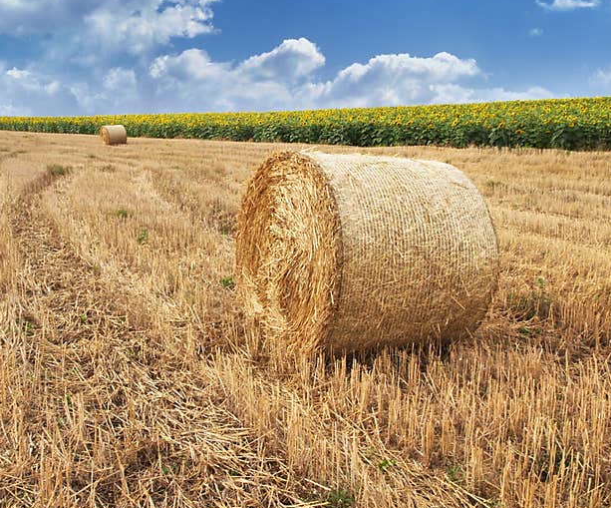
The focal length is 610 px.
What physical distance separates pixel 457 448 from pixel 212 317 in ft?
9.63

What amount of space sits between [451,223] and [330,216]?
103cm

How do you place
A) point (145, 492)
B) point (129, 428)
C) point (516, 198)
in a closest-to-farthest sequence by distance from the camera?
point (145, 492) → point (129, 428) → point (516, 198)

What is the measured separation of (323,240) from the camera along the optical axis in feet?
15.9

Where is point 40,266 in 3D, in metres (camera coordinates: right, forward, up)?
(-3.34, 7.58, -0.16)

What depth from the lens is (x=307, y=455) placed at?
3481 mm

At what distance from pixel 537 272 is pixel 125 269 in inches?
196

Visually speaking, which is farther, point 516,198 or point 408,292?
point 516,198

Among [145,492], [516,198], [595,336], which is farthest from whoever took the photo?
[516,198]

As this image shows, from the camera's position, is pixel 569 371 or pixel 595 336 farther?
pixel 595 336

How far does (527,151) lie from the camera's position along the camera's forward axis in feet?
66.2

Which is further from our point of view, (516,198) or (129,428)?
(516,198)

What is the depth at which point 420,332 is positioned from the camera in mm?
5066

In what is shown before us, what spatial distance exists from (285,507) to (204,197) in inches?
386

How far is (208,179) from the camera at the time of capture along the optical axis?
16.0 m

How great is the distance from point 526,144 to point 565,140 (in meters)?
1.51

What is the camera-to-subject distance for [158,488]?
3263 mm

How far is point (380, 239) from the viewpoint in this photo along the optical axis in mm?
4731

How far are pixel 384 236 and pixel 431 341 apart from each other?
1.09 meters

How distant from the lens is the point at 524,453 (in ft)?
11.6

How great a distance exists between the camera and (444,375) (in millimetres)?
4657

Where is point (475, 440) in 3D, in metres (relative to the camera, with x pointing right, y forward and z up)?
(1.06, 3.80, -1.16)

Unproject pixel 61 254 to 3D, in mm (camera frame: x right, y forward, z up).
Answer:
(-3307, 8176, -12)
